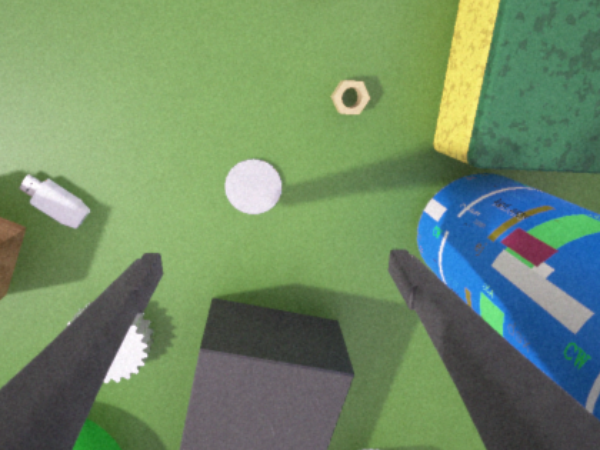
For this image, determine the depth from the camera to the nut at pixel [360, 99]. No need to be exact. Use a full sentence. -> The nut at pixel [360, 99] has a depth from the camera of 147 millimetres.
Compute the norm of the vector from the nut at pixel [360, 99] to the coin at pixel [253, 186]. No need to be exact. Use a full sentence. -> The 3D distance between the nut at pixel [360, 99] and the coin at pixel [253, 186] comes to 58 millimetres.
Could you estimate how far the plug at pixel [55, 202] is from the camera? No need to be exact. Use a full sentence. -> From where the picture was taken, the plug at pixel [55, 202] is about 149 millimetres away.
